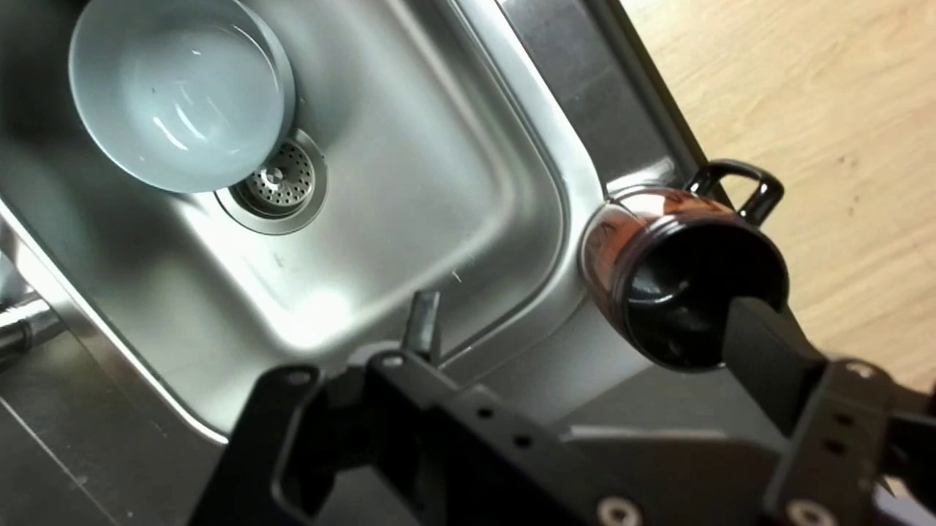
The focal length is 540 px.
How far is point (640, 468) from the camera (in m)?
0.089
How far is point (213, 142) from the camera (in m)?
0.503
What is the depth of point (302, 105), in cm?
49.9
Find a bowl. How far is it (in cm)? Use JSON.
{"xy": [180, 71], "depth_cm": 49.1}
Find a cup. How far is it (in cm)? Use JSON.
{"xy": [681, 254], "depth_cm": 36.2}
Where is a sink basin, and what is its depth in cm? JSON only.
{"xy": [202, 296], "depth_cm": 52.6}
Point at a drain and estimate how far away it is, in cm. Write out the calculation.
Position in the image: (274, 201)
Opposite edges: (241, 224), (323, 160)
Size in pixels = sqrt((323 - 241)^2 + (224 - 160)^2) = 104 px
Real size ≈ 10.5 cm
Depth = focal length * real size / size in pixels = 540 * 10.5 / 104 = 54.5 cm
